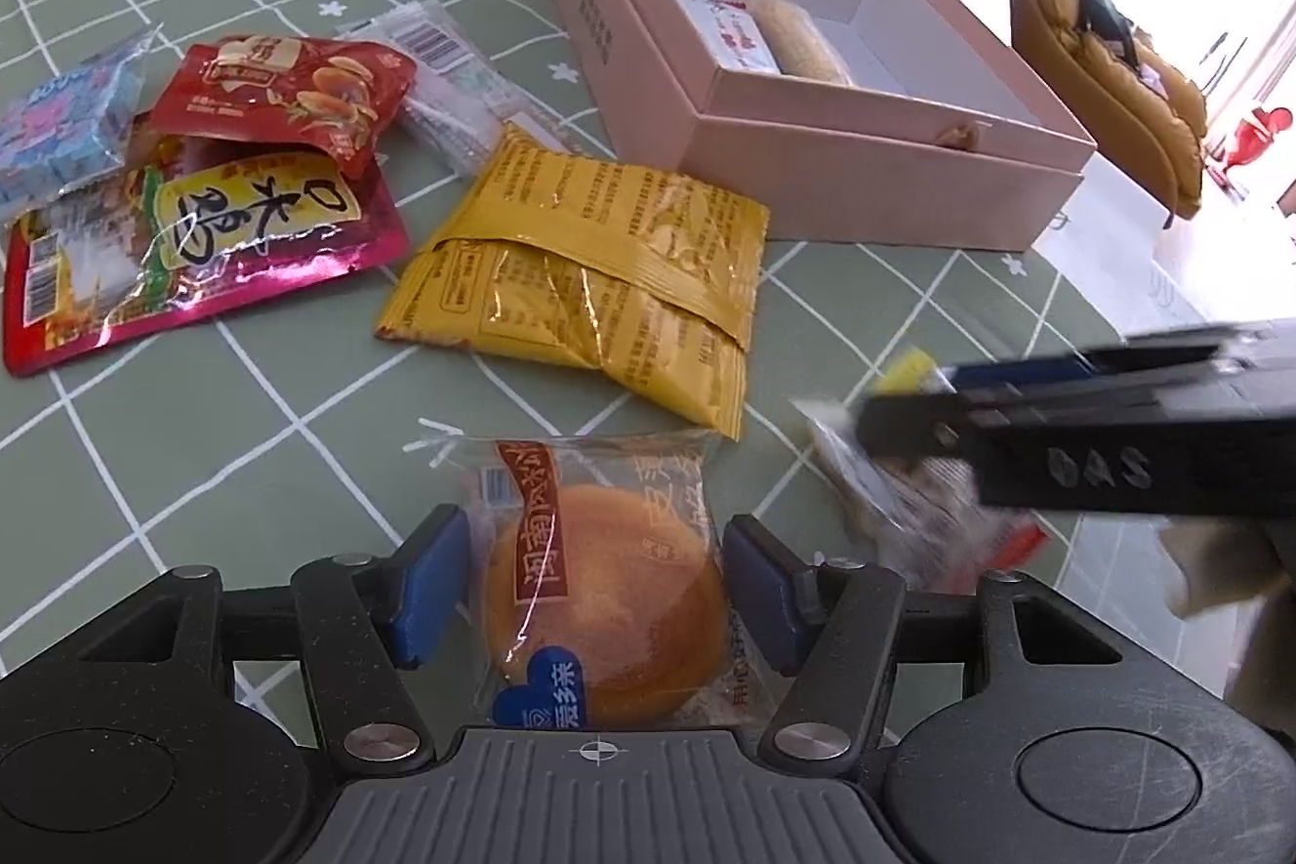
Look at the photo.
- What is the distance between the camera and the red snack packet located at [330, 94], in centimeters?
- 20.5 centimeters.
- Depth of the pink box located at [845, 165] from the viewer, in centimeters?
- 23.1 centimeters.
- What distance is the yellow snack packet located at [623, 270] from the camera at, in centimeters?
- 19.2 centimeters.
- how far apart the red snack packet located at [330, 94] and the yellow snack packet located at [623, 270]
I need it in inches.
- 4.2 inches.
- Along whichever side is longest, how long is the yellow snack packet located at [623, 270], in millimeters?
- 93 millimeters.
